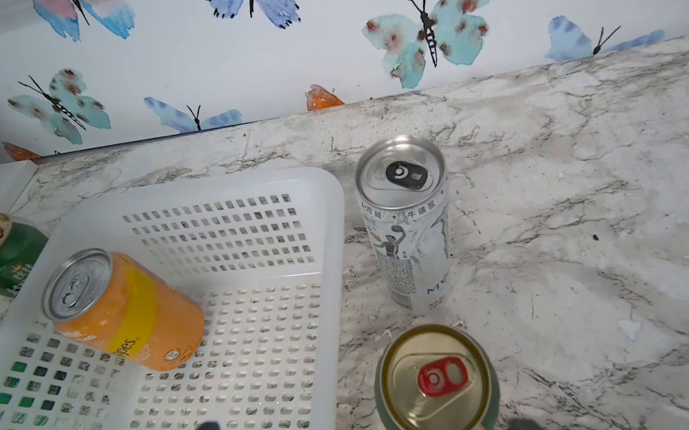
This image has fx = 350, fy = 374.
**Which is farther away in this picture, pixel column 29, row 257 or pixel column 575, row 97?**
Pixel column 575, row 97.

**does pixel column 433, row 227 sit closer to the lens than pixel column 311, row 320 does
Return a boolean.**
True

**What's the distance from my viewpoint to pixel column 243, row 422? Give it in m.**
Roughly 0.281 meters.

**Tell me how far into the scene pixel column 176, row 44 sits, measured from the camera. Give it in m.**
Roughly 0.472 meters.

